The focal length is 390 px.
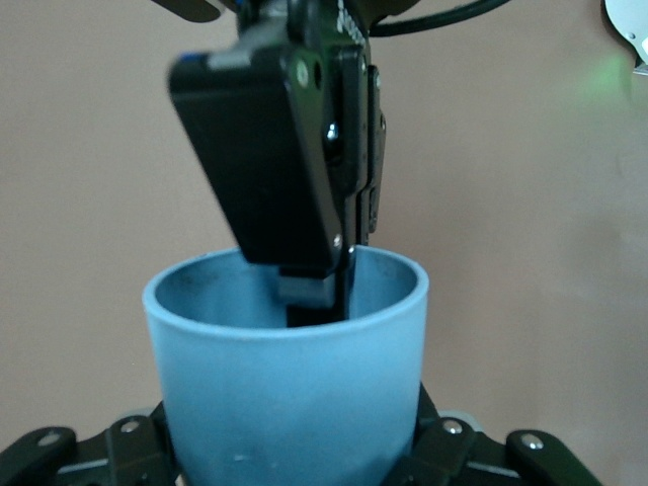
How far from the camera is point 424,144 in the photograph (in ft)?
1.679

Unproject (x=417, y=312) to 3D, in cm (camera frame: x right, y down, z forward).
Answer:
(2.0, 1.5, 8.8)

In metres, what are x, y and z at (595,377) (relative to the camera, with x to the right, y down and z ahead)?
(0.342, 0.166, 0.496)

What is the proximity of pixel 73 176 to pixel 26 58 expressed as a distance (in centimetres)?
15.9

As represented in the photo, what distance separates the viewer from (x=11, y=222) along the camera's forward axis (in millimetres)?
445

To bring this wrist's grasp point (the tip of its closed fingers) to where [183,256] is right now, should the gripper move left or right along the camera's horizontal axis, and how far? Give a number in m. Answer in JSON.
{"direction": "left", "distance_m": 0.158}

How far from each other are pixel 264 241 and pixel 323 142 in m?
0.033

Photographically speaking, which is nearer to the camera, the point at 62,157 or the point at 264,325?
the point at 264,325

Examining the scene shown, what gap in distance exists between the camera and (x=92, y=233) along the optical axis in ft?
1.487

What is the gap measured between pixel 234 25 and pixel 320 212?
50.2 centimetres

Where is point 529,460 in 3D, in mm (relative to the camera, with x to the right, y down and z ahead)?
(49, 52, 95)

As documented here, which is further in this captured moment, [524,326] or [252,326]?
[524,326]

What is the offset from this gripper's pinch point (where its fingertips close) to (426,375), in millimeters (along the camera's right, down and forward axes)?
(131, 93, 310)

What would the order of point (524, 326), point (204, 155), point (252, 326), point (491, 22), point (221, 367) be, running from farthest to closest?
point (491, 22) > point (524, 326) > point (252, 326) > point (204, 155) > point (221, 367)

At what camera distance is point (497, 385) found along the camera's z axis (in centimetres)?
48.1

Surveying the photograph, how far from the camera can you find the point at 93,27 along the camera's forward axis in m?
0.485

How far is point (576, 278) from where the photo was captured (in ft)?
1.673

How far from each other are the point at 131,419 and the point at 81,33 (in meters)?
0.546

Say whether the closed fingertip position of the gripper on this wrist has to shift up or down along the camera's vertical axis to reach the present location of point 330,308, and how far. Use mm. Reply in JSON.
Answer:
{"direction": "up", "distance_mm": 43}

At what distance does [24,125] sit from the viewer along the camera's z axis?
1.511 feet

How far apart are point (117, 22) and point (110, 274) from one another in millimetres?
317

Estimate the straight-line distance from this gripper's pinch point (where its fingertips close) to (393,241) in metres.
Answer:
0.346

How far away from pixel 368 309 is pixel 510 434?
5.4 cm

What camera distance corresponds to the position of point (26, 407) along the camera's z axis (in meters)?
0.423

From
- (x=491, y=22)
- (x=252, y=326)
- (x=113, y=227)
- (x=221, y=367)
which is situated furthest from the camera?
(x=491, y=22)

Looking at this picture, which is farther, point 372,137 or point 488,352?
point 488,352

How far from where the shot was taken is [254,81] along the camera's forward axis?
8.4 centimetres
